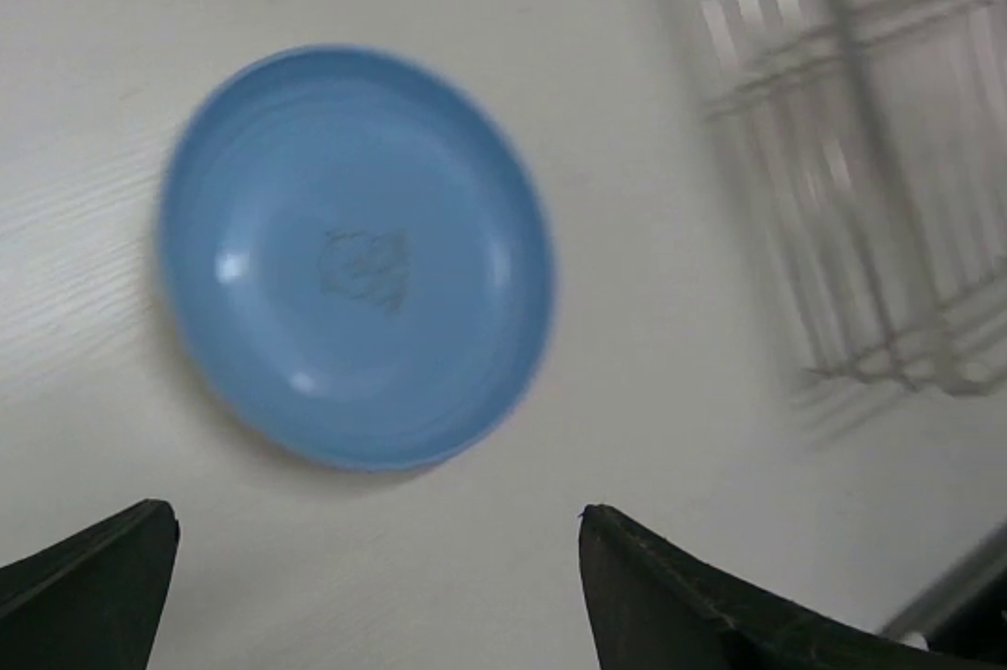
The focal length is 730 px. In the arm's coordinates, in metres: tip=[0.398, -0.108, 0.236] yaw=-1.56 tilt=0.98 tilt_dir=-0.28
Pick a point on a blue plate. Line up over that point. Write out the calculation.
Blue plate: pixel (358, 255)
Going straight down, the gripper lands at: (213, 487)
Error right in the picture: about 0.065 m
Error up in the picture: about 0.114 m
Picture right, in the arm's axes = (cos(yaw), sin(yaw)) = (cos(-1.56), sin(-1.56)) = (0.011, -1.000)
Picture up, in the arm's axes = (-sin(yaw), cos(yaw)) = (1.000, 0.011)
Move = error right * picture right + error up * picture up = 0.065 * (0.011, -1.000) + 0.114 * (1.000, 0.011) = (0.115, -0.064) m
Target = tip + move = (0.398, -0.108) + (0.115, -0.064) = (0.513, -0.172) m
Length of the move = sqrt(0.115^2 + (-0.064)^2) = 0.132 m
Already lined up (within 0.02 m)? 0.132 >= 0.02, so no
